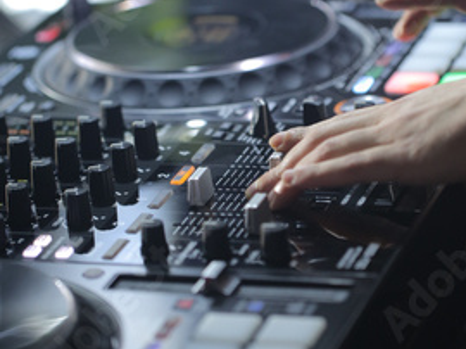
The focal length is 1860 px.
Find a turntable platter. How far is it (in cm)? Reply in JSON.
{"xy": [201, 50], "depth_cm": 104.7}
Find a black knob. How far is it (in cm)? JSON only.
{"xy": [19, 206], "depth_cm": 85.2}
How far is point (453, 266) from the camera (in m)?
0.895
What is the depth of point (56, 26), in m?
1.133
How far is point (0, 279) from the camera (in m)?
0.766
